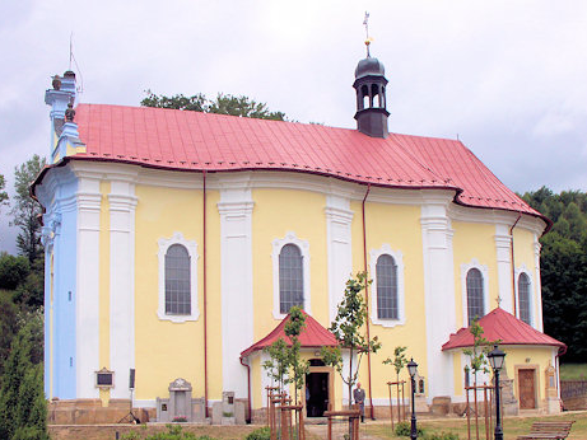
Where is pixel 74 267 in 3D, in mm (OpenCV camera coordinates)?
(-7216, 1573, 25837)

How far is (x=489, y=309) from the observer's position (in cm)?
3265

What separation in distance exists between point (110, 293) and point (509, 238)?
17.4 meters

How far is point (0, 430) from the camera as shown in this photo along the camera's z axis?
1295 cm

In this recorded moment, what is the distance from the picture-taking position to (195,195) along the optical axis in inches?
1096

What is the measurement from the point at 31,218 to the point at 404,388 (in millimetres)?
53774

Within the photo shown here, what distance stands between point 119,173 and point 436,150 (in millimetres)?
15547

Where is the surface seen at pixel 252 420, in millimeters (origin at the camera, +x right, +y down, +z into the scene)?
(-1326, 6527, 25490)

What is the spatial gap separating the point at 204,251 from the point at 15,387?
14.8 metres

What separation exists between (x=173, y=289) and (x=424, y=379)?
406 inches

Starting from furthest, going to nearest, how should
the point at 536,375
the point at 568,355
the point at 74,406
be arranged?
the point at 568,355
the point at 536,375
the point at 74,406

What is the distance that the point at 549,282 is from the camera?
189 feet

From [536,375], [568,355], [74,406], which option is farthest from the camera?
[568,355]

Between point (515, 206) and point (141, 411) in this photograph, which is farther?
point (515, 206)

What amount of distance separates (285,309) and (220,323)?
2356mm

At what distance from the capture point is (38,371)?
42.6 ft

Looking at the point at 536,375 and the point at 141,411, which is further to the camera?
the point at 536,375

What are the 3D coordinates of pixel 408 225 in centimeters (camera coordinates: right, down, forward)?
(451, 23, 3102)

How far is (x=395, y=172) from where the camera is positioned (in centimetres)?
3142

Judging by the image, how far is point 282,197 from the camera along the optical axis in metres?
28.2

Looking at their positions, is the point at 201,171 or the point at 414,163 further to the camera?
the point at 414,163

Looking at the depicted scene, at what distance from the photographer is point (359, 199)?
30.3 meters

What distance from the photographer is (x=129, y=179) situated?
26693 millimetres
